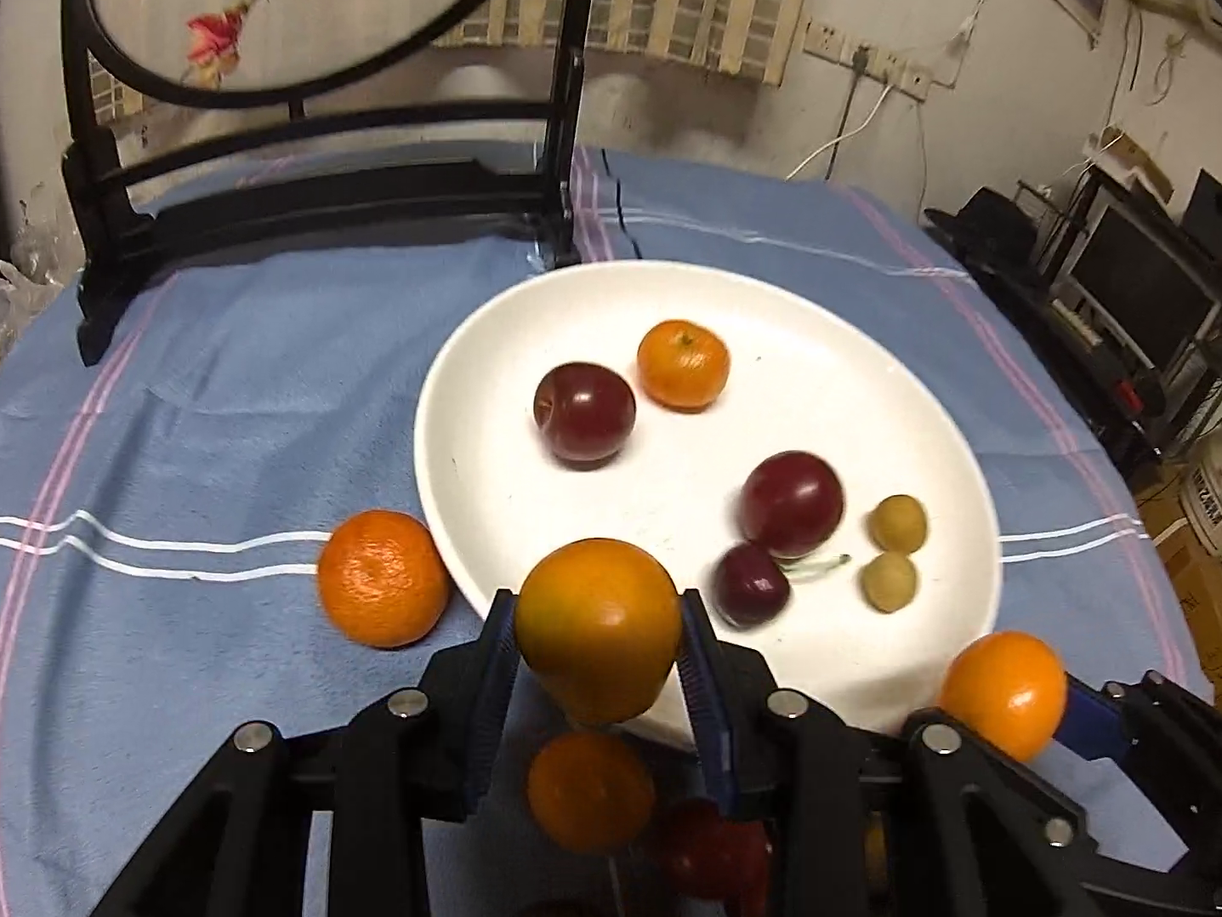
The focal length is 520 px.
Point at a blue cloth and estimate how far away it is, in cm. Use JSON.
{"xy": [202, 446], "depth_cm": 19.7}
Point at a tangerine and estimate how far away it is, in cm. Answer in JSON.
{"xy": [598, 629], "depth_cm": 10.2}
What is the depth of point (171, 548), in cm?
16.3
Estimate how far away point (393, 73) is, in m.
0.69
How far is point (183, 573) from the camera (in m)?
0.16
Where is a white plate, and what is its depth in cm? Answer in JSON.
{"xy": [925, 463], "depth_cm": 23.1}
